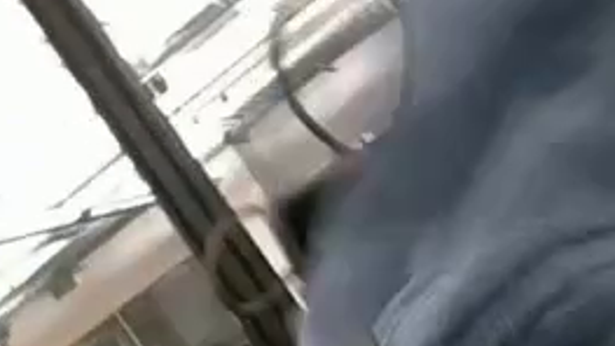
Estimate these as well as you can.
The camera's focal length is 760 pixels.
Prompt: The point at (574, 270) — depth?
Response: Its depth is about 9.3 cm.

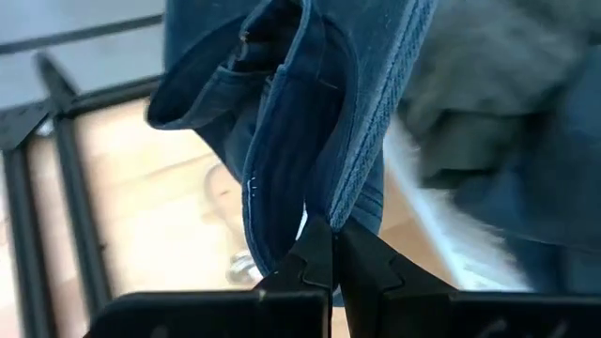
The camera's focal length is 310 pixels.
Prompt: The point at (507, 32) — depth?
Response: Its depth is about 21.4 cm.

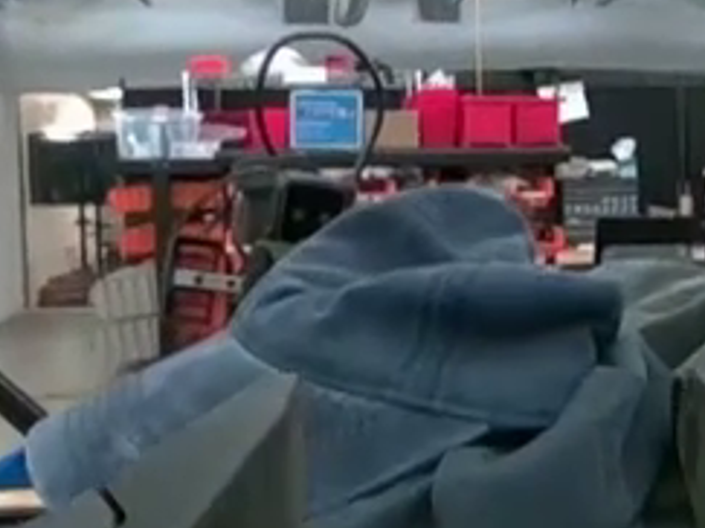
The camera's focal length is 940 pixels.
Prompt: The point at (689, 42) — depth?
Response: Its depth is about 533.1 cm.

